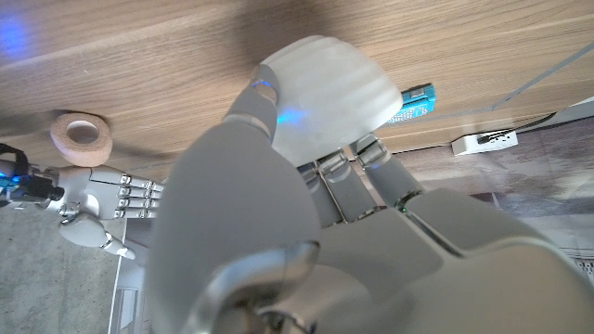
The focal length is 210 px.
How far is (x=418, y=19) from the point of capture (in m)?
0.201

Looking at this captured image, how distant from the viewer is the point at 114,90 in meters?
0.254

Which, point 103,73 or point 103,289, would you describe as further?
point 103,289

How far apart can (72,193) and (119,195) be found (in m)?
0.059

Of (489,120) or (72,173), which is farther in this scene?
(489,120)

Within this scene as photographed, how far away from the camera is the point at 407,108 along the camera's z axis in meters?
0.327

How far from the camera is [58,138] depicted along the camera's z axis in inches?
10.60

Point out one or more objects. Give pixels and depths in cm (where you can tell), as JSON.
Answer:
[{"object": "roll", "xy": [82, 139]}, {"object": "cloth", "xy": [419, 97], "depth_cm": 31.8}, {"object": "bowl", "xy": [325, 88]}]

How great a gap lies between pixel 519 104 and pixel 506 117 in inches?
3.58

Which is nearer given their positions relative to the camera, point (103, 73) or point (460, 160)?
point (103, 73)

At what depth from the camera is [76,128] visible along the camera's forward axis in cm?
29.1

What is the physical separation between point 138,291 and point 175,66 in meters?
0.859

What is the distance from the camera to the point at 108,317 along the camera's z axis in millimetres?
799

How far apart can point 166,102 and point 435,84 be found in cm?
40.4

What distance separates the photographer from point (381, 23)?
0.200m

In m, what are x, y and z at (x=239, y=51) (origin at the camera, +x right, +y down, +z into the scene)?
(-0.061, -0.121, 0.215)

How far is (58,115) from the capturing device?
29.5cm

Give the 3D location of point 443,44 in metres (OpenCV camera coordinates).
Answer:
(0.169, -0.141, 0.239)
